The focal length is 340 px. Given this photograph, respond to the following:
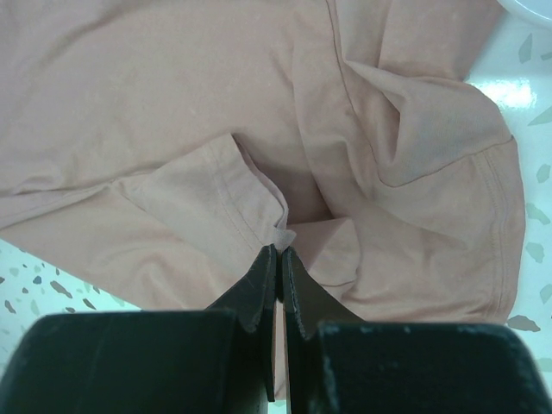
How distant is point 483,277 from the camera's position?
0.779 feet

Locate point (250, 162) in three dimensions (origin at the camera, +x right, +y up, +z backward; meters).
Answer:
(-0.024, 0.038, -0.258)

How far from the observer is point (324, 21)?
223mm

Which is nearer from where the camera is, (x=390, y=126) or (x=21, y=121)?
(x=390, y=126)

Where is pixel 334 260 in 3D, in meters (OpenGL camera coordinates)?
(0.038, -0.035, -0.250)

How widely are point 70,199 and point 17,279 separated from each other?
0.489ft

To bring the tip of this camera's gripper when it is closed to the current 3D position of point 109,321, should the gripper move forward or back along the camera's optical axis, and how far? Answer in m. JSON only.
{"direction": "back", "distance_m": 0.116}

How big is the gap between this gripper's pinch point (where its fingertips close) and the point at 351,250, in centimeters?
11.6

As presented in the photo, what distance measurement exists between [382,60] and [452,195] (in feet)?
0.33

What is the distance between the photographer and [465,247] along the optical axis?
23.6 centimetres

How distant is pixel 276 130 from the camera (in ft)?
0.83

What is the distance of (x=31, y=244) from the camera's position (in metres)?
0.36

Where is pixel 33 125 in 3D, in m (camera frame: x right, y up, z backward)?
(-0.239, 0.083, -0.321)

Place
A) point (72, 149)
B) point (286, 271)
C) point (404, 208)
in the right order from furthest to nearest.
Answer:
point (72, 149), point (404, 208), point (286, 271)

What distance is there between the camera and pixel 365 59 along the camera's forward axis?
223 mm

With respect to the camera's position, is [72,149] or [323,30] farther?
[72,149]

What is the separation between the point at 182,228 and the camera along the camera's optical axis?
253 millimetres

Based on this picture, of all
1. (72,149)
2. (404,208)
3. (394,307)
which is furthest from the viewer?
(72,149)

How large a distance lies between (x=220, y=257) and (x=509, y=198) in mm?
198

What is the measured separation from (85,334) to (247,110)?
0.24m

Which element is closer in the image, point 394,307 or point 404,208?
point 404,208

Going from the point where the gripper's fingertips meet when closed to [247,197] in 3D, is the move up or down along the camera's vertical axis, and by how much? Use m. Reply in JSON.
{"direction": "up", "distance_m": 0.028}

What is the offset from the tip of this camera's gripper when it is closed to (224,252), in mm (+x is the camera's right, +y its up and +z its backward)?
(-39, -10, -87)

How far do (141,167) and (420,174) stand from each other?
0.23 meters

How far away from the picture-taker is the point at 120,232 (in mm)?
323

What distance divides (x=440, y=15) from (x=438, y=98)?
0.05 meters

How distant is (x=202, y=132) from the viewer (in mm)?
271
